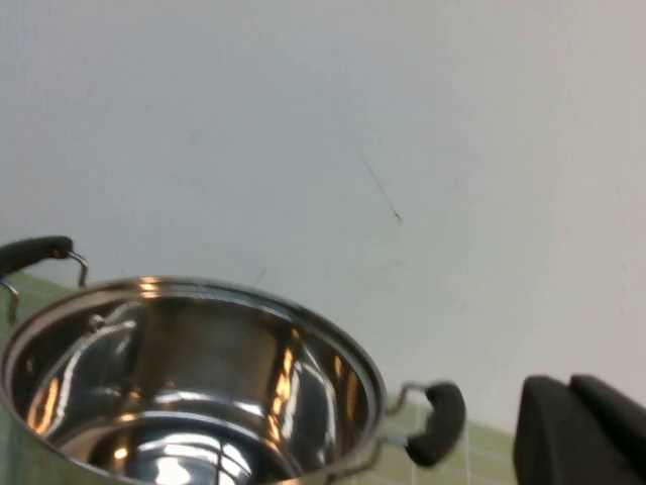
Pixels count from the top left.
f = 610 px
The depth of the spot at pixel (177, 152) is 58 centimetres.
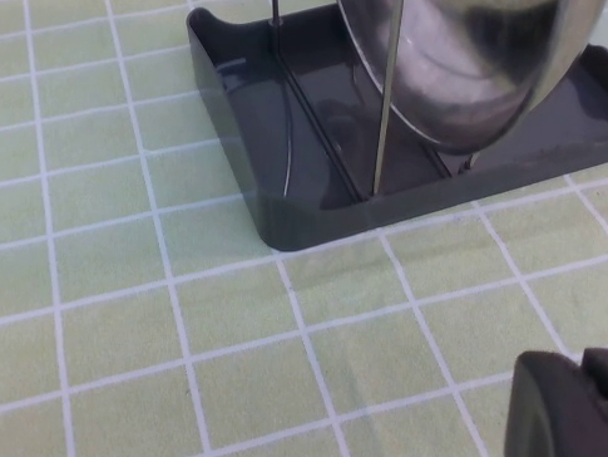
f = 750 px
The depth of the spot at pixel (104, 450) is 29 centimetres.
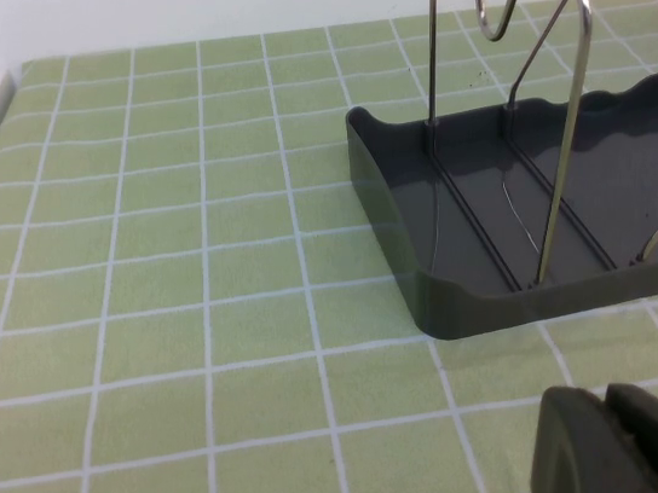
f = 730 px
The depth of the spot at pixel (570, 193) is 41 centimetres.
